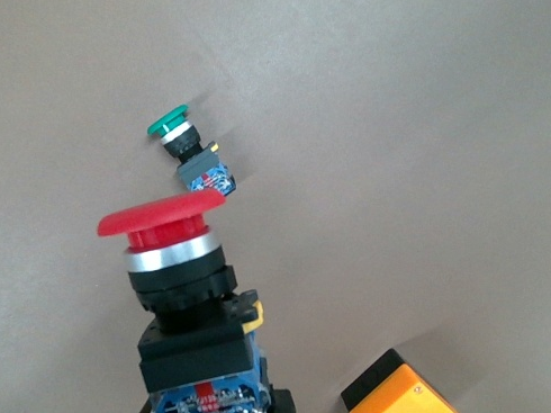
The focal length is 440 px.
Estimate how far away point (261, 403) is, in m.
0.132
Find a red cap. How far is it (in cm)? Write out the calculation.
Position in the image: (163, 223)
Edges: (157, 200), (169, 245)
Size in pixels = sqrt((169 - 157)^2 + (245 - 200)^2) = 47 px
True size: about 1.4 cm
Depth = focal length * true size / size in pixels = 440 * 1.4 / 47 = 13.1 cm
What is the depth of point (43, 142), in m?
0.358
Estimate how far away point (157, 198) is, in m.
0.374
